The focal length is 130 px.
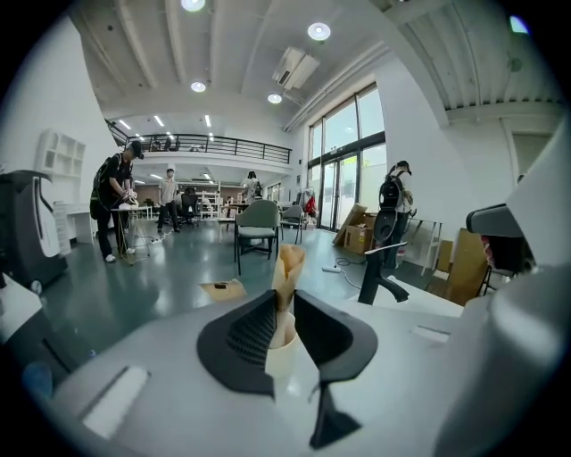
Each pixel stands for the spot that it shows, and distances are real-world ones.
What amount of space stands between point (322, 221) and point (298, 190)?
1.853 m

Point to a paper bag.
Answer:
(288,263)

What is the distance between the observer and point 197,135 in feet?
15.088

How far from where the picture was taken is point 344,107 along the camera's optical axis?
11.268ft

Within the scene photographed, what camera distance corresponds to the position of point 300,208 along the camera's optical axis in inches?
108.96

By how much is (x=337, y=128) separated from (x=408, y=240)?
4.174 m

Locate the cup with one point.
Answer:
(282,349)

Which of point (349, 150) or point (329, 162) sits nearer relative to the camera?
point (349, 150)

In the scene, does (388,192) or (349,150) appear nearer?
(388,192)

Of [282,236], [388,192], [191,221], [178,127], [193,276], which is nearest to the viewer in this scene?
[193,276]

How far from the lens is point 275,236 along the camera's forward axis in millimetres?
1581

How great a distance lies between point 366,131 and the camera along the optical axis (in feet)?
9.594

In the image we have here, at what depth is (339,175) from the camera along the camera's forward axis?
3.978 m

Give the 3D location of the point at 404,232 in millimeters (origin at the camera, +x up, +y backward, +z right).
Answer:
(-109, -1444, 1600)

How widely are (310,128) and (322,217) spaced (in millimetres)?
4051

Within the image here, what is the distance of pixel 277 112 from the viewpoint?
17.816ft

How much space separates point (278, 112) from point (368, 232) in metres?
6.756

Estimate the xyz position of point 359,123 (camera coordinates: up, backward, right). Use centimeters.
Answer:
(289.3, -303.0, 213.6)

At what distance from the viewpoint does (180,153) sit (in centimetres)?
427.1
